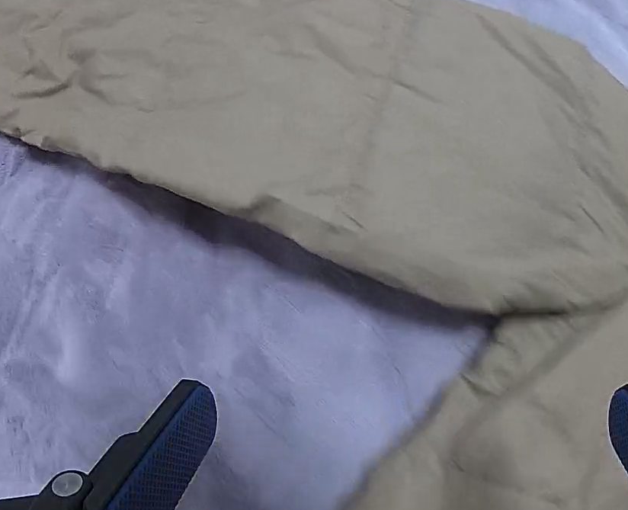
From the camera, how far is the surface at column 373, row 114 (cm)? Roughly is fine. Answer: roughly 19 centimeters
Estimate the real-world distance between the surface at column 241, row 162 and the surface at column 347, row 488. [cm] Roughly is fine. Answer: roughly 13 centimeters
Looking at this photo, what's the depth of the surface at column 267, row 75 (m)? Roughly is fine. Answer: roughly 0.19 meters
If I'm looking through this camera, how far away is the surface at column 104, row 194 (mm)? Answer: roughly 197 millimeters
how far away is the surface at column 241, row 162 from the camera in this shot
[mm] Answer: roughly 177 millimeters
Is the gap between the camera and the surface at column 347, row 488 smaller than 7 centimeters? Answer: nope
